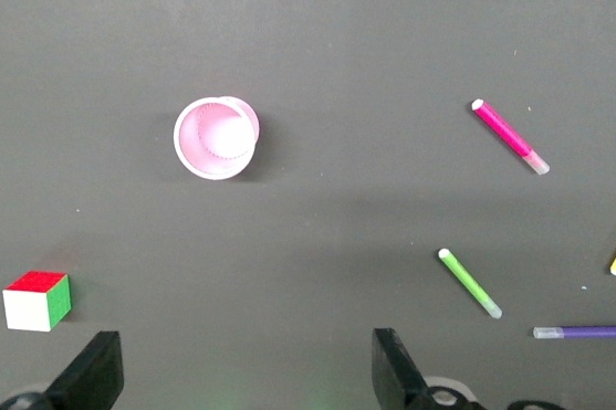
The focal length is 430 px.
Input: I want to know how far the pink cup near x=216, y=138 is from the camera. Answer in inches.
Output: Approximately 21.7 in.
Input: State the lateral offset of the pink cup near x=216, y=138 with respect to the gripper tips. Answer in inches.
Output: Left 2.6 in.
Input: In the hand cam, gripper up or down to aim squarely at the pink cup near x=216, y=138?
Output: Up.
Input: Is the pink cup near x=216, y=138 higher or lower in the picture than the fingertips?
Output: Higher.
